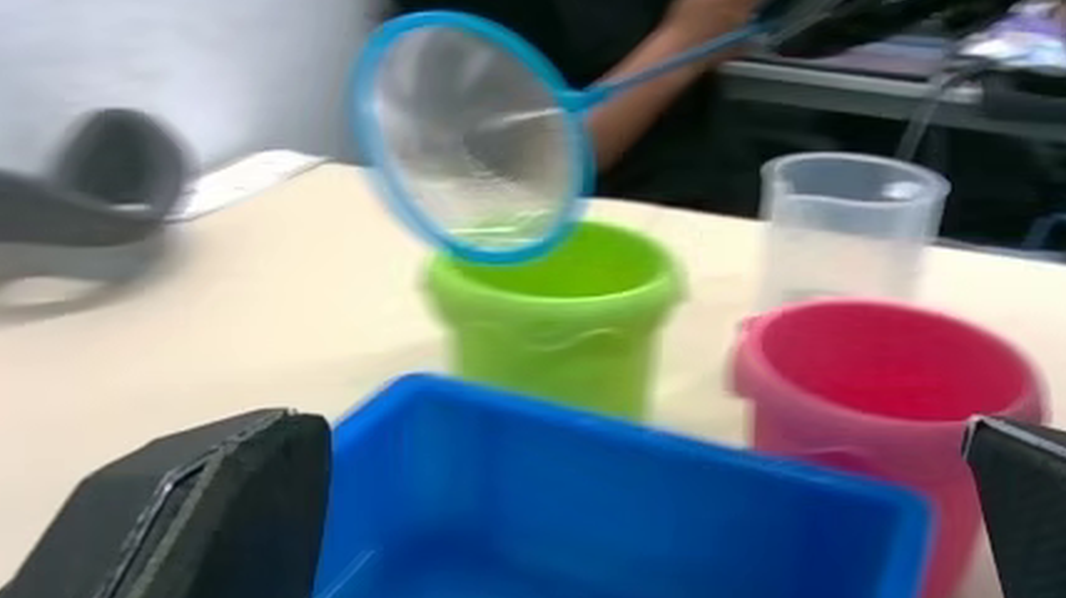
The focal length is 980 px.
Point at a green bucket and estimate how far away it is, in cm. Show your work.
Pixel: (559, 327)
Endpoints: (426, 274), (655, 331)
Size in pixels = √((655 − 426)² + (331 − 274)²) = 236 px
Actual size ≈ 10.2 cm
Depth = focal length × actual size / size in pixels = 980 × 10.2 / 236 = 42.4 cm
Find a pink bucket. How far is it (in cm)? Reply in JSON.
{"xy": [858, 384], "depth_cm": 43.2}
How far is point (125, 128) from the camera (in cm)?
74.4
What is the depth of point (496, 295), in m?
0.406
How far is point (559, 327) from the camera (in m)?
0.409
